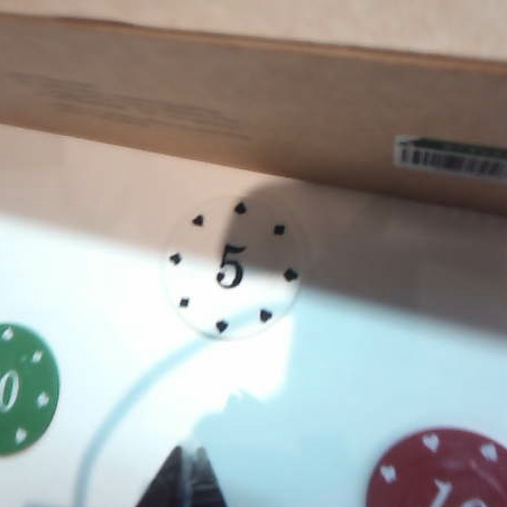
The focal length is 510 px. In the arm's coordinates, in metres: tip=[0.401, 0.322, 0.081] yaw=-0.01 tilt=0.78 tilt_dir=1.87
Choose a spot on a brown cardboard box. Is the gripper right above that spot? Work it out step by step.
Brown cardboard box: pixel (288, 105)
Where the gripper would land: (245, 419)
Gap right in the image ≈ 0.020 m
Gap up in the image ≈ 0.061 m
Image right, in the arm's axes = (cos(yaw), sin(yaw)) = (cos(-0.01), sin(-0.01)) = (1.000, -0.010)
Image up, in the arm's axes = (-sin(yaw), cos(yaw)) = (0.010, 1.000)
Move = gap right × image right + gap up × image up = 0.020 × (1.000, -0.010) + 0.061 × (0.010, 1.000) = (0.021, 0.061) m
Target = tip + move = (0.401, 0.322) + (0.021, 0.061) = (0.422, 0.383) m
Distance to move = √(0.021² + 0.061²) = 0.065 m
Lined up (within 0.02 m)? 0.065 ≥ 0.02, so no
